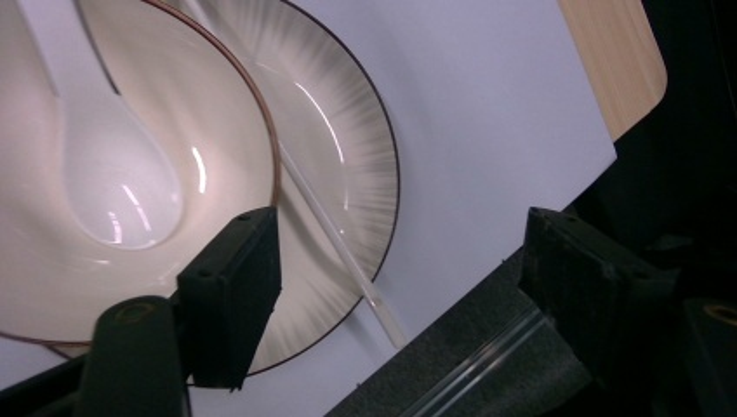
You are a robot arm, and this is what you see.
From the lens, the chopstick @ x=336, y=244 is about 203 millimetres away.
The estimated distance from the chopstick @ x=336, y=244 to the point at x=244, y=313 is 128 millimetres.
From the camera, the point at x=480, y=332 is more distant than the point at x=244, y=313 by 989 millimetres.
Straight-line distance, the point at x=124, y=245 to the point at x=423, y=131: 166 millimetres.
